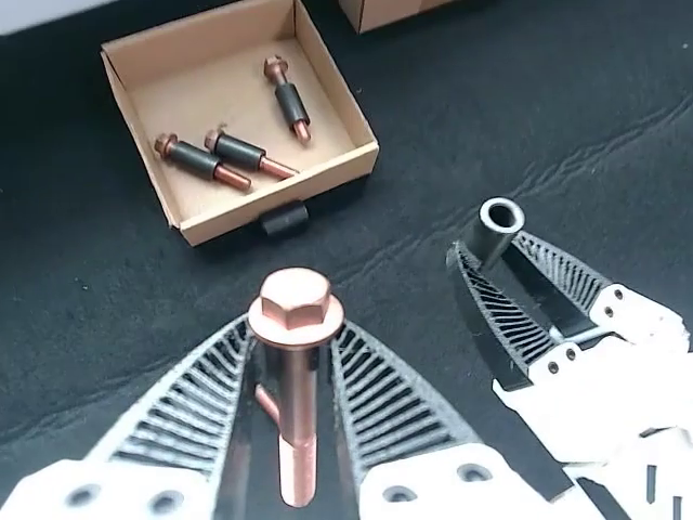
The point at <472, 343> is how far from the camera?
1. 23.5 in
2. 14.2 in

2

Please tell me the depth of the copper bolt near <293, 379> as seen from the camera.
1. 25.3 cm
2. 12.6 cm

2

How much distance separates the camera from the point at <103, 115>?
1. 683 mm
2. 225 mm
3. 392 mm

3

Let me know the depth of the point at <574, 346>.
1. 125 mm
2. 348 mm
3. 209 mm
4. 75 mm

3

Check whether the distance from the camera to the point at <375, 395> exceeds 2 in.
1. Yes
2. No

1

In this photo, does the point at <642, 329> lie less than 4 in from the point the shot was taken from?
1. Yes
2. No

2

